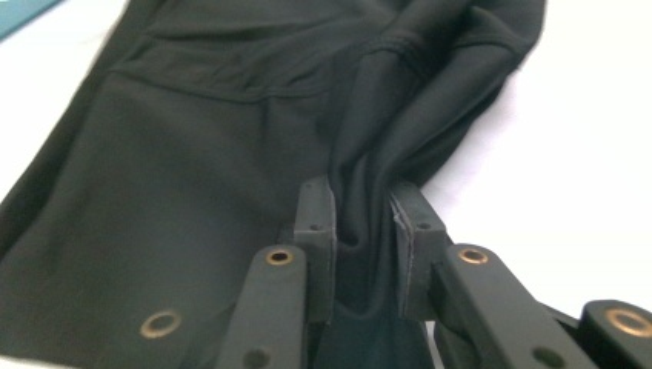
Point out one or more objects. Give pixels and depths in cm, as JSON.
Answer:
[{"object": "black garment", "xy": [231, 139], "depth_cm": 17.3}]

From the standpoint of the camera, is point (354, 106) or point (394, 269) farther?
point (354, 106)

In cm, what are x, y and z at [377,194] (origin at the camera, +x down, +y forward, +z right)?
(0.3, 9.9, 1.5)

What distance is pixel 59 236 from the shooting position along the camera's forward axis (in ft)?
0.52

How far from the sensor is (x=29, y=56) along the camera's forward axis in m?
0.24

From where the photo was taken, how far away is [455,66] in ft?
0.38

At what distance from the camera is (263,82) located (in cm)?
19.0

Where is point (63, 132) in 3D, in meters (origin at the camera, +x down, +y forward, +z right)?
(-0.029, 0.188, -0.148)

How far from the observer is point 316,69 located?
0.18m

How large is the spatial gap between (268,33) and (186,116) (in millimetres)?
71

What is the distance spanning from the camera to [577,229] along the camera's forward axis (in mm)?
123

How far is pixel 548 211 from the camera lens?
0.13m

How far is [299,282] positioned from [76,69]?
24.2cm

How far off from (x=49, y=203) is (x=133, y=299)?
78 millimetres

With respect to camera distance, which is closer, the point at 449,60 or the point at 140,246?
the point at 449,60

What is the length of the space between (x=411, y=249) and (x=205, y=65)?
178 mm

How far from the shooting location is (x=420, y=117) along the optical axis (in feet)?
0.35

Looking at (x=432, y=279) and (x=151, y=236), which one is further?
(x=151, y=236)
